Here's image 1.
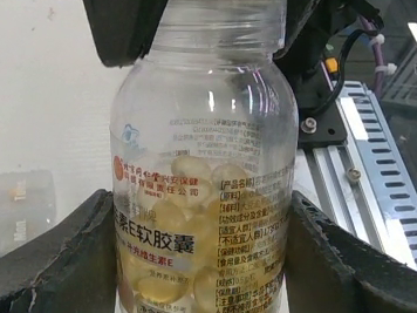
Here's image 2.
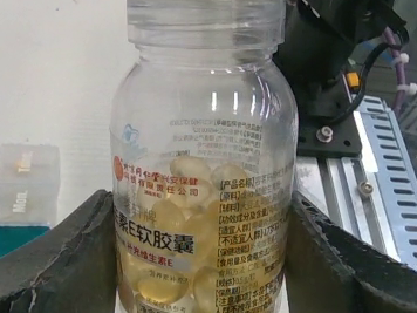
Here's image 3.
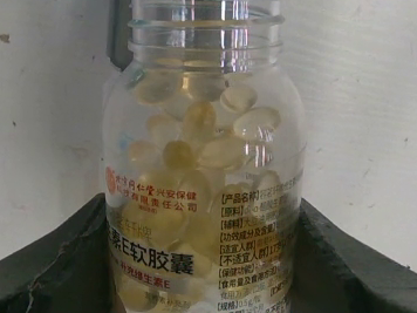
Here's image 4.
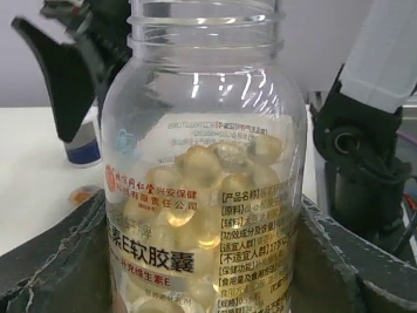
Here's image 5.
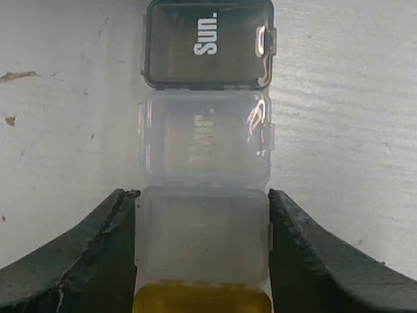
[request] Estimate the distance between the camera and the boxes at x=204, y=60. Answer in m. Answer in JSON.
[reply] {"value_m": 0.135}
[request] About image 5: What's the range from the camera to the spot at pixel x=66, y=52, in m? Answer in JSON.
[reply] {"value_m": 0.165}
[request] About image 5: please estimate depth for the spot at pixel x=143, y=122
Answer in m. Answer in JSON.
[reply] {"value_m": 0.140}
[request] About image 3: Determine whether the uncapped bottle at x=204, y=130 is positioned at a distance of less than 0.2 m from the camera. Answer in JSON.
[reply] {"value": true}
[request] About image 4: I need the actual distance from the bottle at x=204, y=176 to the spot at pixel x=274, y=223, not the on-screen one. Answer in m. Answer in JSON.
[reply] {"value_m": 0.022}
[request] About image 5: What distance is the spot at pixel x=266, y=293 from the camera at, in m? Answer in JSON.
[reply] {"value_m": 0.134}
